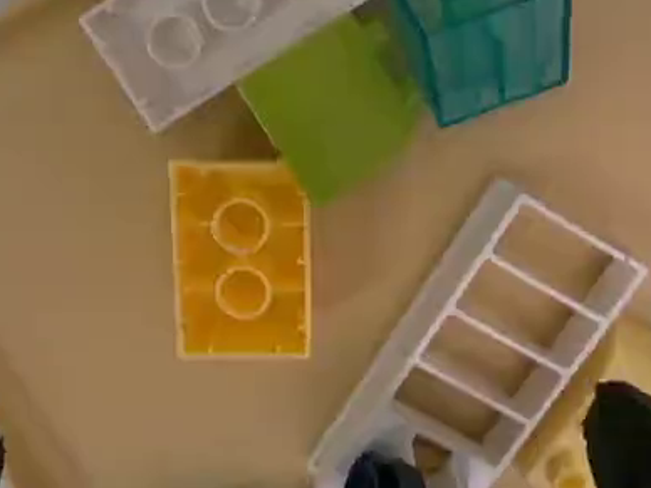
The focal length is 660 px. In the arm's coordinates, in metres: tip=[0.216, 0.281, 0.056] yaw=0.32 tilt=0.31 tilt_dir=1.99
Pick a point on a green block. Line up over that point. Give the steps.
Green block: at (328, 111)
Where the gripper would land: (302, 288)
Gap right in the image ≈ 0.006 m
Gap up in the image ≈ 0.043 m
Image right, in the arm's axes = (cos(yaw), sin(yaw)) = (cos(0.32), sin(0.32)) = (0.949, 0.315)
Image up, in the arm's axes = (-sin(yaw), cos(yaw)) = (-0.315, 0.949)
Move = gap right * image right + gap up * image up = 0.006 * (0.949, 0.315) + 0.043 * (-0.315, 0.949) = (-0.008, 0.043) m
Target = tip + move = (0.216, 0.281) + (-0.008, 0.043) = (0.208, 0.324) m
Distance to move = sqrt((-0.008)^2 + 0.043^2) = 0.044 m
Already lined up (within 0.02 m)? 0.044 >= 0.02, so no
